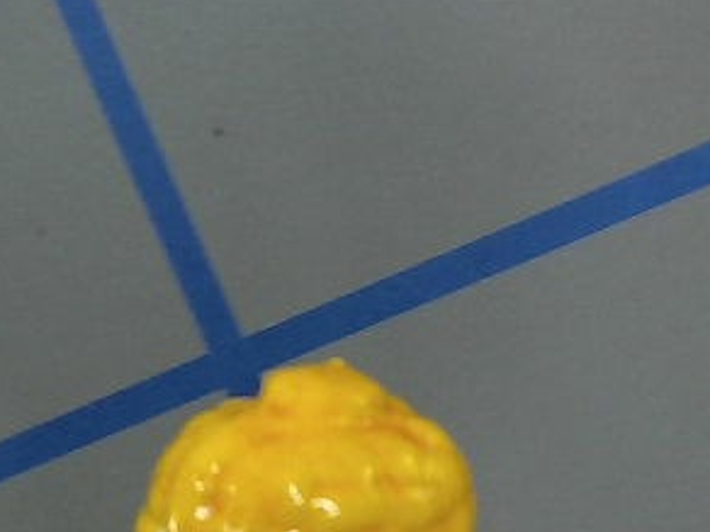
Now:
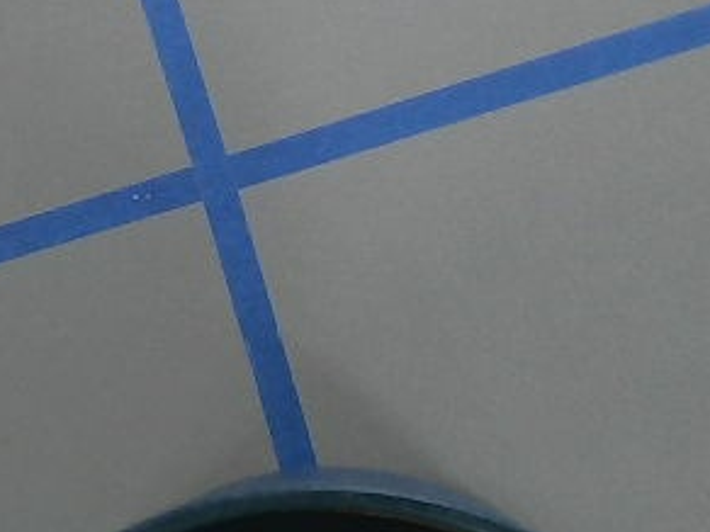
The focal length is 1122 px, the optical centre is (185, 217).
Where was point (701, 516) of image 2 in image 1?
out of view
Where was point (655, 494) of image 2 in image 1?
out of view
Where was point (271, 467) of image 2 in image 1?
out of view
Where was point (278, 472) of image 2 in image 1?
out of view
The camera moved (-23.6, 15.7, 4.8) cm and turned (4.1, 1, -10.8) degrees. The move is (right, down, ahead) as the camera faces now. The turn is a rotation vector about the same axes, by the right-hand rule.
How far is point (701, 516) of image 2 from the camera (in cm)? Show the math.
Match in image 1: out of view, so can't triangulate
Depth by eye ≈ 28.3 cm
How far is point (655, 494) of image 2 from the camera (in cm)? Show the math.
Match in image 1: out of view, so can't triangulate
Depth by eye ≈ 28.5 cm
